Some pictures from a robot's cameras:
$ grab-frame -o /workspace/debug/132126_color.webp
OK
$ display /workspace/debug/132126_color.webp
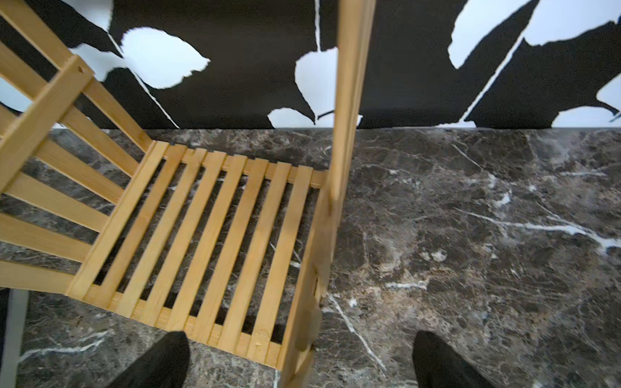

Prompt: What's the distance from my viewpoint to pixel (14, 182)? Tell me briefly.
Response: The camera is 7.6 inches from pixel (14, 182).

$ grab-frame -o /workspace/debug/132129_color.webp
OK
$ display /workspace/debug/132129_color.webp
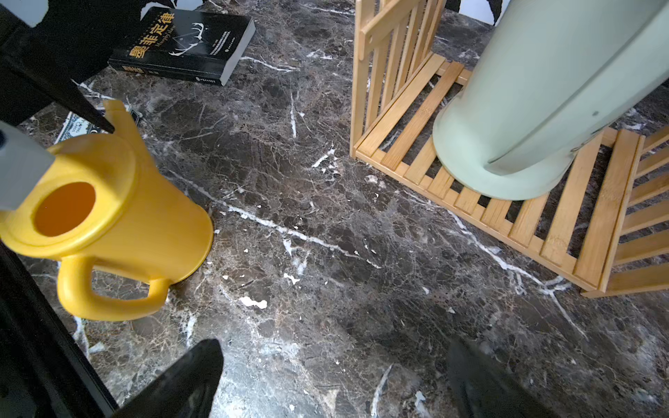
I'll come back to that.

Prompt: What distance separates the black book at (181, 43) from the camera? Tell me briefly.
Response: Roughly 15.7 inches.

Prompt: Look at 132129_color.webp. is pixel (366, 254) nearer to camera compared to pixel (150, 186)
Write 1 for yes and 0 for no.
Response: 0

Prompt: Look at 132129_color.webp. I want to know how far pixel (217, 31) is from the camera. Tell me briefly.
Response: About 16.0 inches from the camera.

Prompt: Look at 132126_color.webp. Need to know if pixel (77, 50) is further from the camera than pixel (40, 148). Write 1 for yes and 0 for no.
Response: 1

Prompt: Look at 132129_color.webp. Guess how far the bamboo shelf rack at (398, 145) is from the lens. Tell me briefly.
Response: Its depth is about 11.5 inches.

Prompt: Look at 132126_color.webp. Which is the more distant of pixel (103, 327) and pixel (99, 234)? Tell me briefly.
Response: Pixel (99, 234) is further away.

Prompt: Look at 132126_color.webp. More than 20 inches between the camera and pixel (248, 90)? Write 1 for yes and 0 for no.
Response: 0

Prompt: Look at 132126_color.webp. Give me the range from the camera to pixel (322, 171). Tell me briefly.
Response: About 13.0 inches from the camera.

